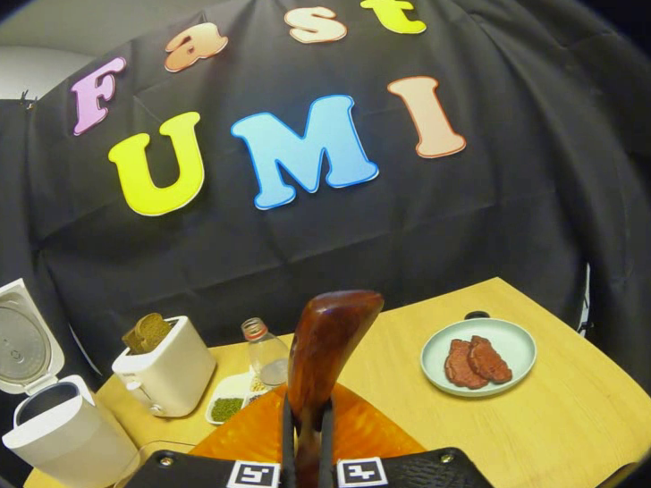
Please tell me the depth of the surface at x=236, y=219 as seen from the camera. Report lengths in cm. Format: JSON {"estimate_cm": 79}
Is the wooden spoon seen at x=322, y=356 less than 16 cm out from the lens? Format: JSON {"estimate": true}
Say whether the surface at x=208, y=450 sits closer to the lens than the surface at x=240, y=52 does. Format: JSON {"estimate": true}
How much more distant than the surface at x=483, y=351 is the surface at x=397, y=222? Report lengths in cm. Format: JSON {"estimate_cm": 39}
